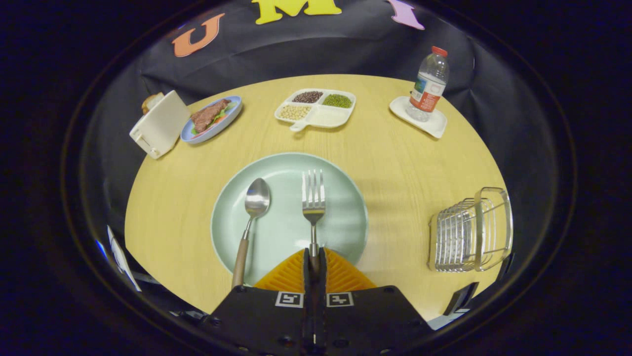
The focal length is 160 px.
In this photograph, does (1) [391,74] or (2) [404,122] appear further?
(1) [391,74]

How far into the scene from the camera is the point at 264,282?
0.078 m

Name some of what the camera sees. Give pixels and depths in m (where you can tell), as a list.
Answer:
- white coaster [434,126]: 0.274 m
- metal fork [314,198]
- pale green plate [341,198]: 0.206 m
- spoon [256,198]: 0.211 m
- water bottle [429,82]
- white toaster [159,125]

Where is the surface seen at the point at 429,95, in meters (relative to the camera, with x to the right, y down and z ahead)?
(0.217, -0.197, 0.210)

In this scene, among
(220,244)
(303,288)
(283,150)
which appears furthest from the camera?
(283,150)

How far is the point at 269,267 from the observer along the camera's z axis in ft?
0.534

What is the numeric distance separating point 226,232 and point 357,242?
0.177m

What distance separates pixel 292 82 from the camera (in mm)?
454

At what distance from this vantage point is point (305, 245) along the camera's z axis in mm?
179

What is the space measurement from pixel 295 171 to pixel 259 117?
0.221 meters

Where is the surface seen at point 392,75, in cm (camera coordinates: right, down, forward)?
(33.3, -55.9, 51.2)

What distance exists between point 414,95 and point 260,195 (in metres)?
0.369

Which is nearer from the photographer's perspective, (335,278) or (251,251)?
(335,278)

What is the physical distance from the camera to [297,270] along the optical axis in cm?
10.0

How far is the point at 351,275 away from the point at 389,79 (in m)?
0.691

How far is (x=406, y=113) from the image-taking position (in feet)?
0.985

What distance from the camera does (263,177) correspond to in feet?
0.762

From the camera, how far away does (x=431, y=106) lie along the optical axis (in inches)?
9.19
